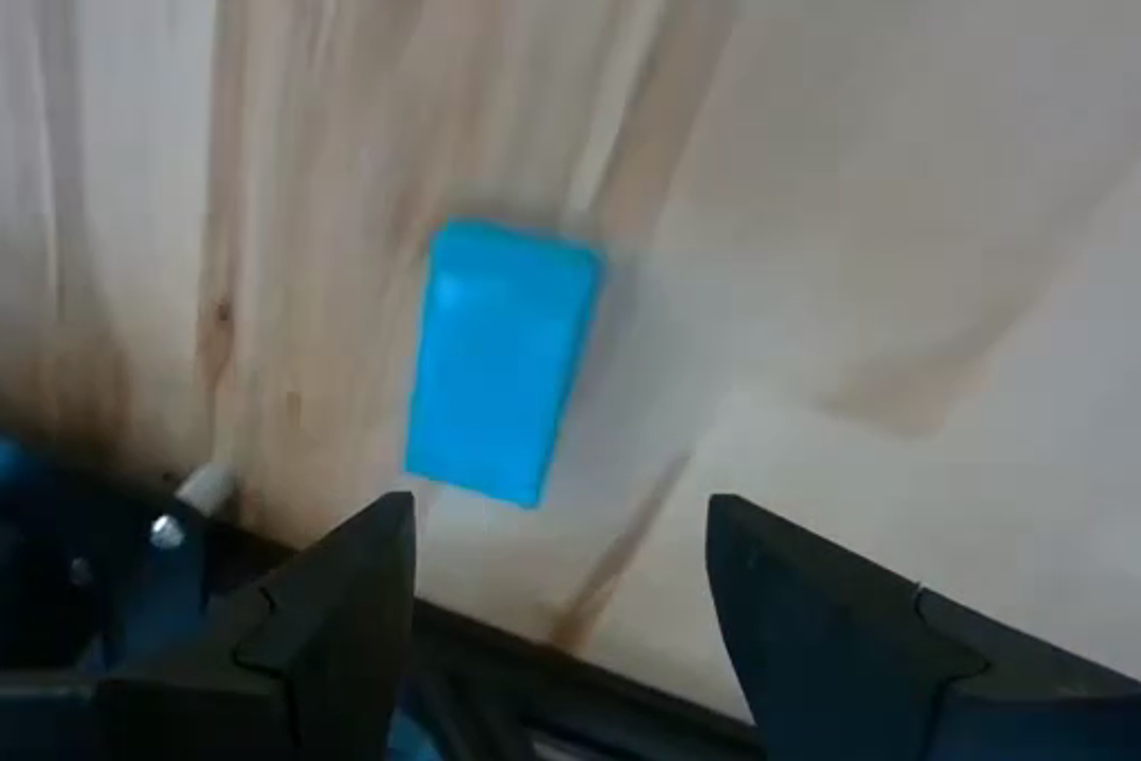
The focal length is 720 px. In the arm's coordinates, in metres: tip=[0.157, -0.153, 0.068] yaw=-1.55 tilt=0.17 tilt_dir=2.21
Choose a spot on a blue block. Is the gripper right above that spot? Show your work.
Blue block: at (501, 363)
Spot straight below the gripper: (570, 375)
Offset right in the picture ≈ -0.016 m
Offset up in the picture ≈ 0.001 m
Picture right, in the arm's axes = (cos(yaw), sin(yaw)) = (cos(-1.55), sin(-1.55)) = (0.021, -1.000)
Picture up, in the arm's axes = (-sin(yaw), cos(yaw)) = (1.000, 0.021)
Move = offset right × picture right + offset up × picture up = -0.016 × (0.021, -1.000) + 0.001 × (1.000, 0.021) = (0.001, 0.016) m
New position = tip + move = (0.157, -0.153) + (0.001, 0.016) = (0.158, -0.137) m
Distance to move = √(0.001² + 0.016²) = 0.016 m
Lined up (within 0.02 m)? 0.016 < 0.02, so yes
